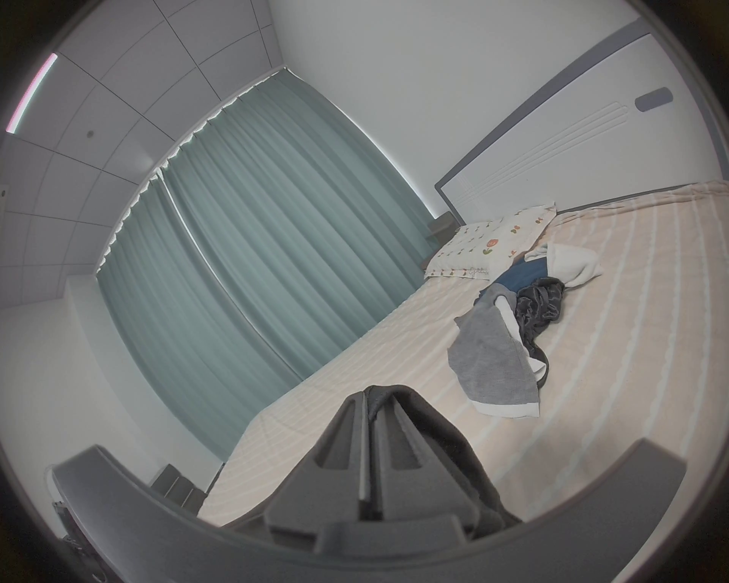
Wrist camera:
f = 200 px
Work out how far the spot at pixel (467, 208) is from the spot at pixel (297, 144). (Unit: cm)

About 143.0 cm apart.

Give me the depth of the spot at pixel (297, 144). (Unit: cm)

About 137.1 cm.

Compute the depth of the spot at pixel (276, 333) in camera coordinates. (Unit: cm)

148.9 cm or so.

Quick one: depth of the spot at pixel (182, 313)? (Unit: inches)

Close to 54.3 in.

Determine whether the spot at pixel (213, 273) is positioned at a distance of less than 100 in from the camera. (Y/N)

Y.

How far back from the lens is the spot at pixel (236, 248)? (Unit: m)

The camera is 1.396 m from the spot at pixel (236, 248).

